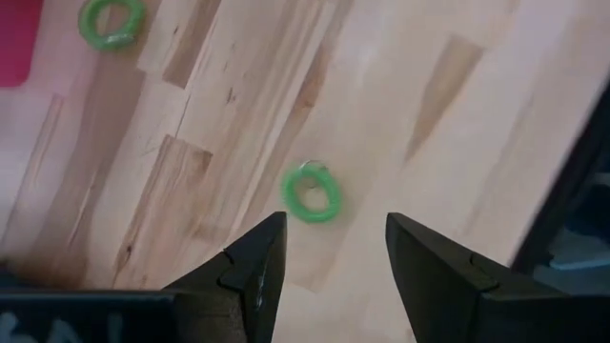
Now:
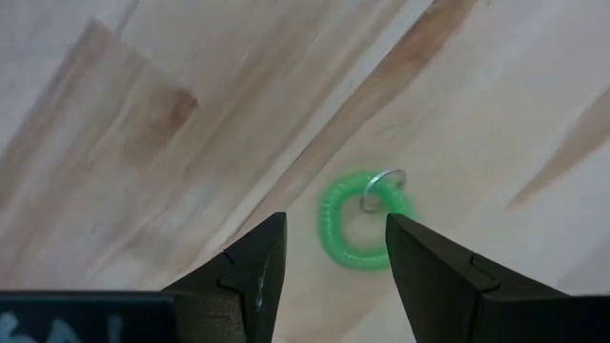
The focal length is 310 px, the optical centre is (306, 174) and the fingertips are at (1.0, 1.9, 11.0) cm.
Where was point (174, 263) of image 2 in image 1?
[218, 240]
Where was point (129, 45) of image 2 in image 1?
[181, 139]
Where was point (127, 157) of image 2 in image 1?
[187, 188]
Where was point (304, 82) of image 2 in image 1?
[257, 130]
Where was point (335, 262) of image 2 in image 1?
[303, 222]
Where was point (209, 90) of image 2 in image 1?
[216, 147]
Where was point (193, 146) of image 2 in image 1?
[215, 175]
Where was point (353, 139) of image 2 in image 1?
[289, 150]
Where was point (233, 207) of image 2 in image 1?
[240, 203]
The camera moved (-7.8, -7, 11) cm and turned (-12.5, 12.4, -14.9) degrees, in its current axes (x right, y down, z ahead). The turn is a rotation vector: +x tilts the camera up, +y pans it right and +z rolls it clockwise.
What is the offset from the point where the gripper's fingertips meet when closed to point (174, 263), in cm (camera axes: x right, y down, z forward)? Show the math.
In image 1: (218, 240)
Lens distortion: small
Corrected for the turn = (218, 240) rotated by (12.5, -12.4, 14.9) degrees = (135, 139)
Disparity in y = 139 − 263 = -124 px
Pixels from centre = 139 − 174 = -35 px
Depth = (focal length × move down − pixels from centre × move ahead) ÷ disparity = (310 × (-7) − (-35) × 11) ÷ (-124) = (-2170 − (-385)) ÷ (-124) = -1785 ÷ (-124) = 14.4 cm
Right of the camera = (x − centre x) × depth ÷ focal length = (174 − 306) × 14.4 ÷ 310 = -6.1 cm
Down from the camera = (y − centre y) × depth ÷ focal length = (263 − 174) × 14.4 ÷ 310 = 4.1 cm
Offset = (right, down, depth) − fingertips = (-6.1, 4.1, 14.4) − (1.0, 1.9, 11.0) = (-7.1, 2.2, 3.4) cm
Between the fingers? no
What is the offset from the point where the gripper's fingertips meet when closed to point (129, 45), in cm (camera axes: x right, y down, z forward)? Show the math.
In image 1: (181, 139)
Lens distortion: small
Corrected for the turn = (181, 139) rotated by (12.5, -12.4, 14.9) degrees = (109, 11)
Disparity in y = 11 − 45 = -34 px
Pixels from centre = 11 − 174 = -163 px
Depth = (focal length × move down − pixels from centre × move ahead) ÷ disparity = (310 × (-7) − (-163) × 11) ÷ (-34) = (-2170 − (-1793)) ÷ (-34) = -377 ÷ (-34) = 11.1 cm
Right of the camera = (x − centre x) × depth ÷ focal length = (129 − 306) × 11.1 ÷ 310 = -6.3 cm
Down from the camera = (y − centre y) × depth ÷ focal length = (45 − 174) × 11.1 ÷ 310 = -4.6 cm
Offset = (right, down, depth) − fingertips = (-6.3, -4.6, 11.1) − (1.0, 1.9, 11.0) = (-7.3, -6.5, 0.1) cm
Between the fingers? no
